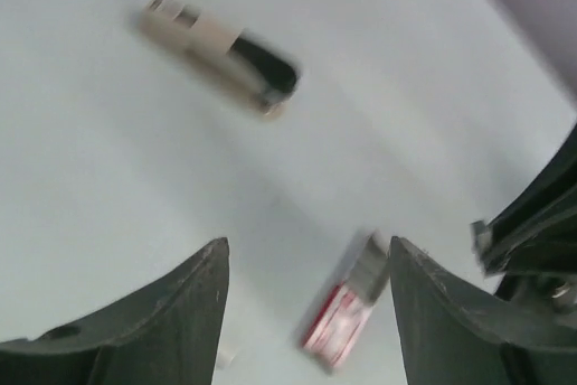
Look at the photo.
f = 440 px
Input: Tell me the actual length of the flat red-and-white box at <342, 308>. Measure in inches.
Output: 5 inches
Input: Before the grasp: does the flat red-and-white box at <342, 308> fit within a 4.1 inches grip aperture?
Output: Yes
